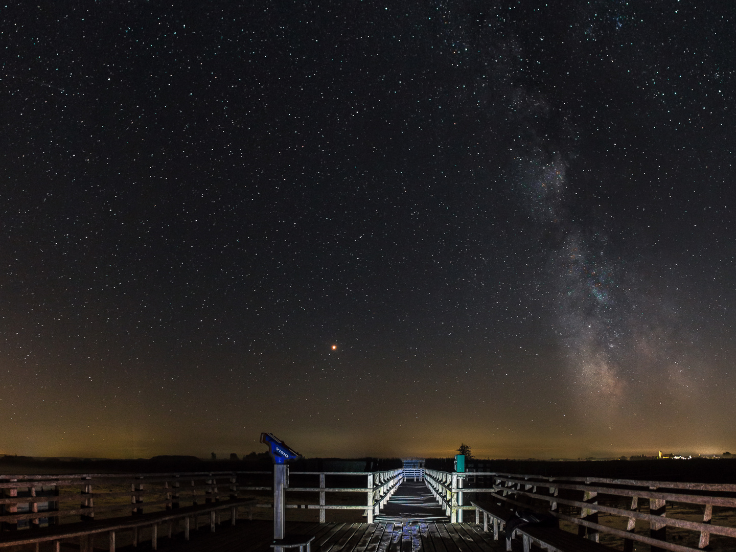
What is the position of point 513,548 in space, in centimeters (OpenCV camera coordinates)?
(225, 423, 942)

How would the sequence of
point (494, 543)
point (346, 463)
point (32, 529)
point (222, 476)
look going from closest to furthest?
point (32, 529)
point (494, 543)
point (222, 476)
point (346, 463)

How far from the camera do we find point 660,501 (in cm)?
583

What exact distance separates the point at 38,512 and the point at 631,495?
23.7ft

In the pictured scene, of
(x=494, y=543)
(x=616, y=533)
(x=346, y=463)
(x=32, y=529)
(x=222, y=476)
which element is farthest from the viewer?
(x=346, y=463)

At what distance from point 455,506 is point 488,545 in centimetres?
397

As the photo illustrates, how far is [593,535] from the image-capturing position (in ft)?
26.1

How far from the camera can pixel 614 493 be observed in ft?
22.2

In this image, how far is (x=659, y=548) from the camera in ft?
18.3

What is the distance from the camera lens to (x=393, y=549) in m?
9.67

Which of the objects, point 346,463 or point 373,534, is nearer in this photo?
point 373,534

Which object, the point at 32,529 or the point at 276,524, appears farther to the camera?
the point at 32,529

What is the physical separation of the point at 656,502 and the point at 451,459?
59.9 metres

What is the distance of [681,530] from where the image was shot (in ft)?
82.6

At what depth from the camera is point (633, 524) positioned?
6.46 metres

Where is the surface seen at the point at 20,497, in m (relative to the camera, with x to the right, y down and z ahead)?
(-4.62, 2.96, 8.14)

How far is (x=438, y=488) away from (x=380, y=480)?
3391 millimetres

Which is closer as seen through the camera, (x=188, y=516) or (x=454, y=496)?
(x=188, y=516)

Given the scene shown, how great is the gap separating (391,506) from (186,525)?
9356 millimetres

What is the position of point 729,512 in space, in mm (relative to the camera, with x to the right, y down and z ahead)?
(20138, 13273, 33912)

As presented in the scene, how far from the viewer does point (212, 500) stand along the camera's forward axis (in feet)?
44.6

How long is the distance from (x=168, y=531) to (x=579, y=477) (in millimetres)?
7130

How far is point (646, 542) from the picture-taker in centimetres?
557
